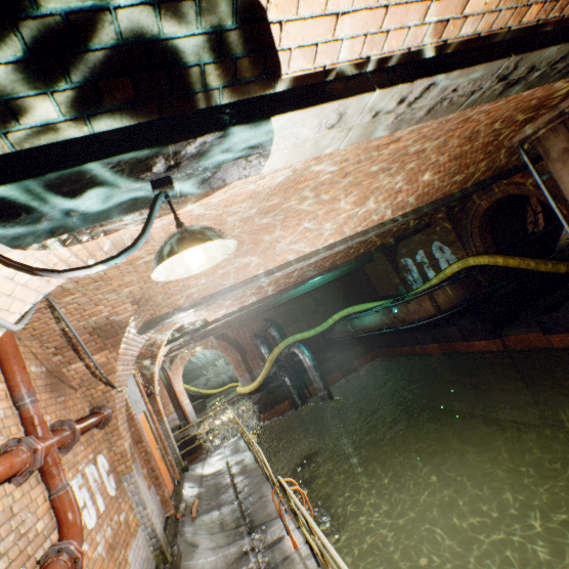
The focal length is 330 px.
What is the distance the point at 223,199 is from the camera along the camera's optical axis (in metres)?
3.27

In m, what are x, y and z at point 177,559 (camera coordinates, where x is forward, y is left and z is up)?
(5.41, 1.78, -4.57)

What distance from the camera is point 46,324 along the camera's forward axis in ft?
14.3

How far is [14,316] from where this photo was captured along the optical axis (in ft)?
7.22

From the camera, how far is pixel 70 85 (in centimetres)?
127

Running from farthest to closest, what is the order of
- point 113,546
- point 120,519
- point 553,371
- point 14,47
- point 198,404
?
point 198,404
point 553,371
point 120,519
point 113,546
point 14,47

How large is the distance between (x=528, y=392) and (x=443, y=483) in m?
4.96

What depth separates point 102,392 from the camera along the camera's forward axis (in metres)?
5.38

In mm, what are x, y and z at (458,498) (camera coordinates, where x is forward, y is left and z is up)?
(11927, -6346, -7806)

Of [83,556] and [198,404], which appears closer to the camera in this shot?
[83,556]

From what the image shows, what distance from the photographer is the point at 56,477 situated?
3322mm

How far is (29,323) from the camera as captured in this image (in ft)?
13.7

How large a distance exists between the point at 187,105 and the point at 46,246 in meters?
1.39

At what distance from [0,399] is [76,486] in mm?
1487

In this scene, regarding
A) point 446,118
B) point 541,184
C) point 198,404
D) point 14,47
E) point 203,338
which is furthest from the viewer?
point 198,404

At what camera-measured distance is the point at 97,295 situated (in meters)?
4.38

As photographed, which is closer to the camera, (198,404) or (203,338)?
(203,338)

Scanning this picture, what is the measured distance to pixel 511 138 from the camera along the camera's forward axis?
7.22m

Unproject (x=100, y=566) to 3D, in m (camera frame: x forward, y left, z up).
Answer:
(3.67, 2.08, -3.19)

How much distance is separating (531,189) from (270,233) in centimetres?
1085

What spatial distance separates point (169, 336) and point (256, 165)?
927 centimetres

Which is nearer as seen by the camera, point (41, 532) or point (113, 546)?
point (41, 532)

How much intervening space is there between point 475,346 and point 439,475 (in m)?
5.66
